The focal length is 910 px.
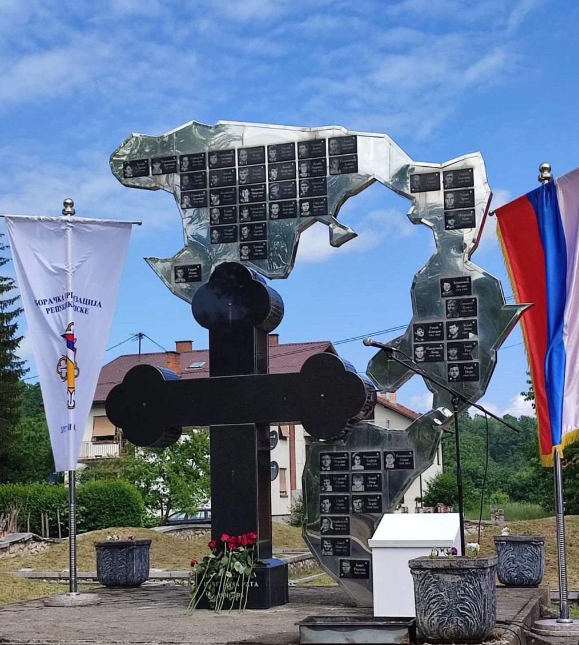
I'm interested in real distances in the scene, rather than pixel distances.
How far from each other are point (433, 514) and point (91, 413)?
29668 millimetres

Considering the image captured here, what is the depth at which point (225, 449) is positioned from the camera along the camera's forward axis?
1084 centimetres

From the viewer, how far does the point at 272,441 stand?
13322mm

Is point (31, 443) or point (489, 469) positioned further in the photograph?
point (489, 469)

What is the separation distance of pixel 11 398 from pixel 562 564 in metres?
31.6

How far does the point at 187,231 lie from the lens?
11779 mm

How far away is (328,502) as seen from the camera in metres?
10.8

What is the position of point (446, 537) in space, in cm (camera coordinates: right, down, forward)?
(146, 200, 851)

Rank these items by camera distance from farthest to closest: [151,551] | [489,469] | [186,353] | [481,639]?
[489,469] → [186,353] → [151,551] → [481,639]

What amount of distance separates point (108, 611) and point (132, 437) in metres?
2.07

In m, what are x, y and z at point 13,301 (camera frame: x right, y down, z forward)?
(-11.86, -0.88, 39.27)

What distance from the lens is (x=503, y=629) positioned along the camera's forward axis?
7.76 m

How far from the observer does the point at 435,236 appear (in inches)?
428

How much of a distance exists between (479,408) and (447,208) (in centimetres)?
273

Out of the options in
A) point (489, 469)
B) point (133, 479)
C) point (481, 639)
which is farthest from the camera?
point (489, 469)

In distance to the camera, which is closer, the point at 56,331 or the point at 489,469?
the point at 56,331

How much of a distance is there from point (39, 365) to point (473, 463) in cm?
4610

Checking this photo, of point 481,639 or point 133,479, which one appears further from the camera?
point 133,479

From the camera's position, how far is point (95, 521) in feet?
78.4

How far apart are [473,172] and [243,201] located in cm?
288

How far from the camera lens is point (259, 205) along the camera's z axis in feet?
37.6

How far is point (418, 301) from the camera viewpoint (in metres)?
10.9

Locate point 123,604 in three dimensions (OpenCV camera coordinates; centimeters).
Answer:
(-200, 338, 1097)
